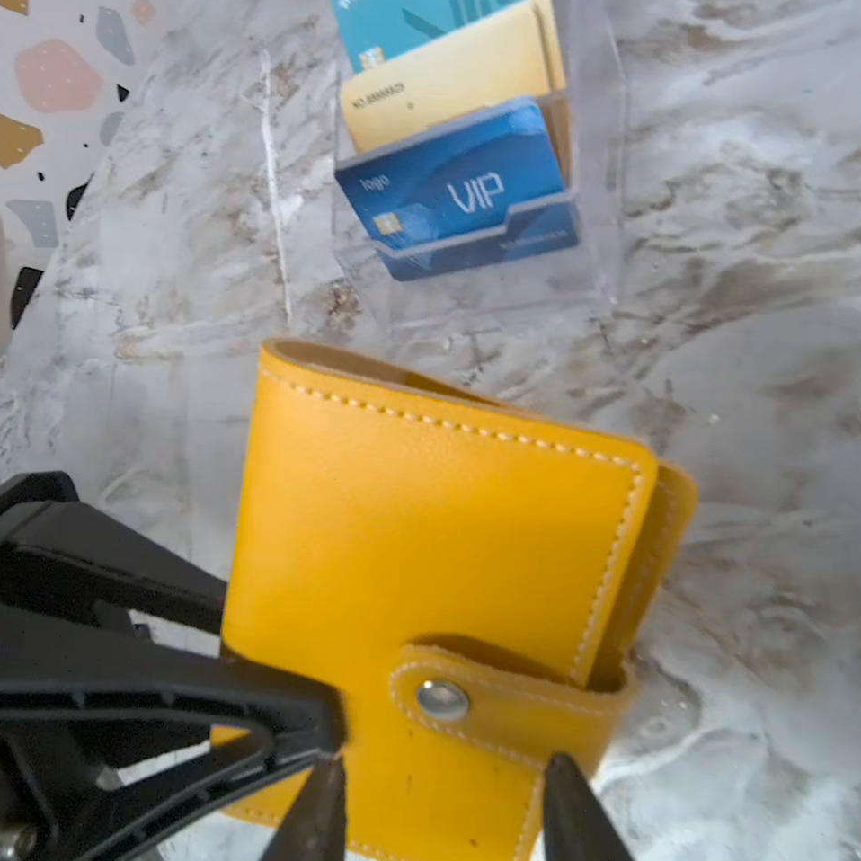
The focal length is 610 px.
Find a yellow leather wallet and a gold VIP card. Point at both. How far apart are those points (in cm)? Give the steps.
Yellow leather wallet: at (459, 534), depth: about 10.5 cm
Gold VIP card: at (495, 62), depth: about 21.2 cm
Gap in the image plane: about 14.1 cm
Depth gap = 21.2 - 10.5 = 10.7 cm
Total distance = sqrt(gap in the image plane^2 + depth gap^2) = sqrt(14.1^2 + 10.7^2) = 17.7 cm
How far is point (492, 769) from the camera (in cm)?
11.9
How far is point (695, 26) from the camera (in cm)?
23.6
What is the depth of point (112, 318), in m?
0.413
